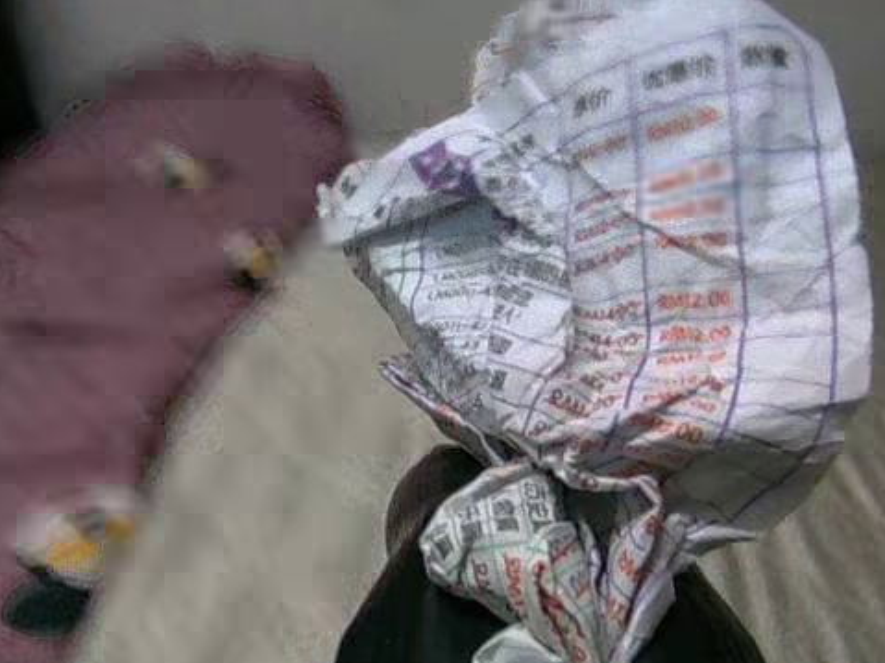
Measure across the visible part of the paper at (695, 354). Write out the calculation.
Physical span ≈ 4.1 cm
Endpoints: (445, 431), (869, 301)
Apparent span = √((869 − 445)² + (431 − 301)²) = 443 px
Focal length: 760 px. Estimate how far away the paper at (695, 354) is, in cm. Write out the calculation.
Depth = focal length × physical span / apparent span = 760 × 4.1 / 443 = 7.0 cm
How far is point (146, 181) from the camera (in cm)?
107.9
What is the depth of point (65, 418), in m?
0.646
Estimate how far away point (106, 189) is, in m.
1.057
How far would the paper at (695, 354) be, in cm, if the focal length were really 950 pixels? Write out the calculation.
Depth = focal length × physical span / apparent span = 950 × 4.1 / 443 = 8.8 cm
